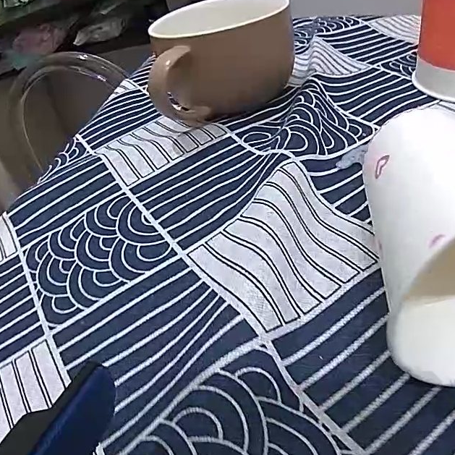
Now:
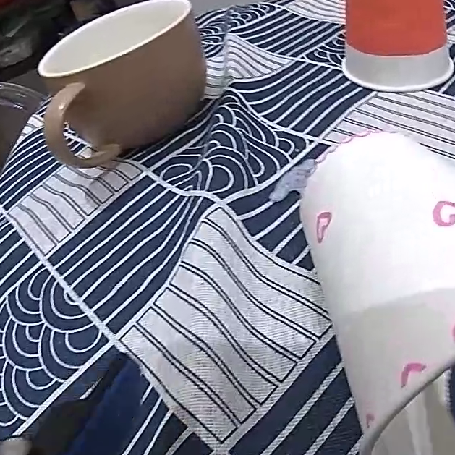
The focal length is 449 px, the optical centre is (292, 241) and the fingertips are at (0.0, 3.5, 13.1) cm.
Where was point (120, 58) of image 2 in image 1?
[224, 32]
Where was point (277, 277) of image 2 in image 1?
[334, 223]
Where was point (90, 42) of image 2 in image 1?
[197, 16]
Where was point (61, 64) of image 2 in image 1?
[169, 29]
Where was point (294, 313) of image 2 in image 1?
[345, 250]
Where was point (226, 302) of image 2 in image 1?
[289, 230]
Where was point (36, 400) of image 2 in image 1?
[98, 294]
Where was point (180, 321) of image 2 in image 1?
[246, 239]
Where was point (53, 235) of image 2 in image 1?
[138, 171]
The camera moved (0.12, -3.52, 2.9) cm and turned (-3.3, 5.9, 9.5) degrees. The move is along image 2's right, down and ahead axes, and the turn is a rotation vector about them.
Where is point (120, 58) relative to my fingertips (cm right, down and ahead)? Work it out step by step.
Match in image 1: (224, 32)
Lens distortion: large, but it has little effect on this depth
Without the rotation = (224, 32) rotated by (3.3, -5.9, -9.5) degrees = (135, 13)
Parallax in y = 13 - 58 = -45 px
Pixels from centre = 13 - 241 = -228 px
Depth = (focal length * move down - pixels from centre * move ahead) / parallax = (449 * (-3.52) - (-228) * 2.9) / (-45) = (-1580.48 - (-661.2)) / (-45) = -919.28 / (-45) = 20.4 cm
Right of the camera ≈ -8.8 cm
Down from the camera ≈ -9.4 cm
Offset = (right, down, depth) - fingertips = (-8.8, -9.4, 20.4) - (0.0, 3.5, 13.1) = (-8.8, -12.9, 7.3) cm
If I closed now, would that point be between the fingertips? no
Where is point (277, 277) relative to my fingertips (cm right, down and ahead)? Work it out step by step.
Match in image 1: (334, 223)
Lens distortion: small
Without the rotation = (334, 223) rotated by (3.3, -5.9, -9.5) degrees = (282, 194)
Parallax in y = 194 - 277 = -83 px
Pixels from centre = 194 - 241 = -47 px
Depth = (focal length * move down - pixels from centre * move ahead) / parallax = (449 * (-3.52) - (-47) * 2.9) / (-83) = (-1580.48 - (-136.3)) / (-83) = -1444.18 / (-83) = 17.4 cm
Right of the camera = (x - centre x) * depth / focal length = (277 - 292) * 17.4 / 449 = -0.6 cm
Down from the camera = (y - centre y) * depth / focal length = (277 - 241) * 17.4 / 449 = 1.4 cm
Offset = (right, down, depth) - fingertips = (-0.6, 1.4, 17.4) - (0.0, 3.5, 13.1) = (-0.6, -2.1, 4.3) cm
If I closed now, would that point be between the fingertips? no
